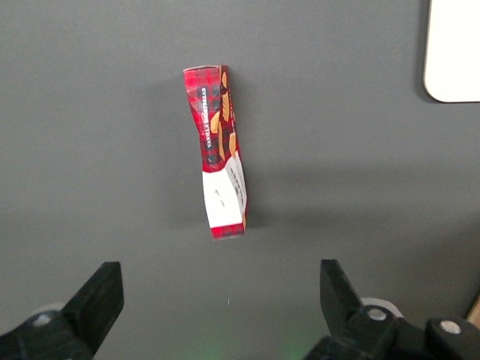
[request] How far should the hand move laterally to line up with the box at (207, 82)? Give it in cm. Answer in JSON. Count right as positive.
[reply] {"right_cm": -2.7}
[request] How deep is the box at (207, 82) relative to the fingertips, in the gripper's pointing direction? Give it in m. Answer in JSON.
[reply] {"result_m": 0.238}
